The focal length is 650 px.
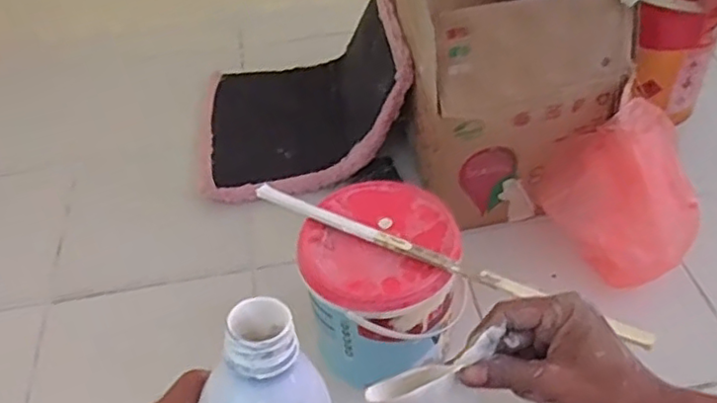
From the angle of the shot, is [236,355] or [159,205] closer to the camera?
[236,355]

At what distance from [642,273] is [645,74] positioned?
1.323ft

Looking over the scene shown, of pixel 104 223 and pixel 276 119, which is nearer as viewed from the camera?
pixel 104 223

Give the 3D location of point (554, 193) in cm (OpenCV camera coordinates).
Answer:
(26.7, -1.1, 89.1)

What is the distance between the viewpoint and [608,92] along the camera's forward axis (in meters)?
0.84

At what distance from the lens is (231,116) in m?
1.21

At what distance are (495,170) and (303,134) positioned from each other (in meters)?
0.43

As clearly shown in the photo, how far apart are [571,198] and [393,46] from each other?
13.31 inches

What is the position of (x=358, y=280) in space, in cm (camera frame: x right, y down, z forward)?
(0.1, 8.4, 69.8)

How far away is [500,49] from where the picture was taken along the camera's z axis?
2.582 feet

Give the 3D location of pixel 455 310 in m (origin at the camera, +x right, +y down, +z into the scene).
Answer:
(0.121, 0.136, 0.814)

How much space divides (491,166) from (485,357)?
48.3 cm

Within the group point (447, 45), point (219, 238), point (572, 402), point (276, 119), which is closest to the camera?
point (572, 402)

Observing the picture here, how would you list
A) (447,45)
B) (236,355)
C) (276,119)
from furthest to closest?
(276,119)
(447,45)
(236,355)

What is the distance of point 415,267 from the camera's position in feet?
2.33

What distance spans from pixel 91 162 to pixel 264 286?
39.9cm

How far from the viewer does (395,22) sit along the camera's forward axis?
1.00m

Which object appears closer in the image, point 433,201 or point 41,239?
point 433,201

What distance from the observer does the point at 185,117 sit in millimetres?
1170

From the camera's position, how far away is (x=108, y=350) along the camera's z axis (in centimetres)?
89.5

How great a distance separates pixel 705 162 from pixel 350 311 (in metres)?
0.77

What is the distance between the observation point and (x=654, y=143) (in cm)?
81.1

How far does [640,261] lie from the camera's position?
0.83m
